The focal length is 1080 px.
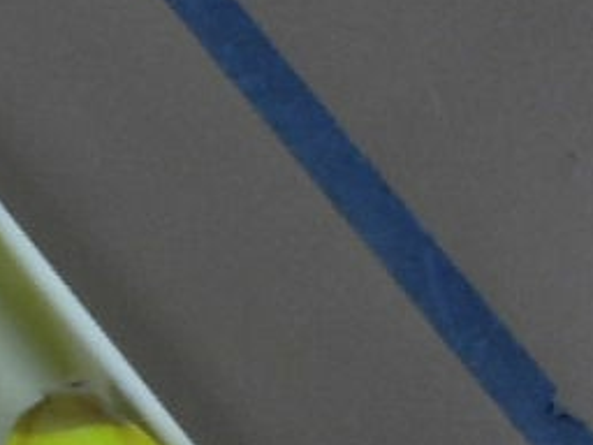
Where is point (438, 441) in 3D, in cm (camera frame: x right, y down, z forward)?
(2.3, 3.6, 18.1)

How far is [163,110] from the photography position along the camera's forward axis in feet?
0.586

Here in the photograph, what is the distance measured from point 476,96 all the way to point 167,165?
5.5cm

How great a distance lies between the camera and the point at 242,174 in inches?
7.09

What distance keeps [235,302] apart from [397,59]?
0.051 meters

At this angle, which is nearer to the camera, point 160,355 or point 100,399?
point 100,399

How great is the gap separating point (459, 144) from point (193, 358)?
5.9 centimetres

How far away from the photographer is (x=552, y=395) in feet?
0.610

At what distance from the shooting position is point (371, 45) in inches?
7.42

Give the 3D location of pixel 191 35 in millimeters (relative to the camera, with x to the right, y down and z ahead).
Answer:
(-18, -32, 182)

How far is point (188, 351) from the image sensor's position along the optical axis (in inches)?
6.83

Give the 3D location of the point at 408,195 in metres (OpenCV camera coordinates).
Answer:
(0.019, -0.004, 0.186)

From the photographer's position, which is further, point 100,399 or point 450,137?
point 450,137

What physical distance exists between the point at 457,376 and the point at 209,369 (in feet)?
0.136

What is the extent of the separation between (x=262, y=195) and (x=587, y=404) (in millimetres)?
65

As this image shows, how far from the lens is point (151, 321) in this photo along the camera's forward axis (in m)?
0.173

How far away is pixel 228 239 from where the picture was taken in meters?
0.178

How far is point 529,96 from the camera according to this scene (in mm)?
194

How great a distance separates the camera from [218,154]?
18.0 centimetres

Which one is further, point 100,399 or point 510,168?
point 510,168

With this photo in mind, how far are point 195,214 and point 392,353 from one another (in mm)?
40
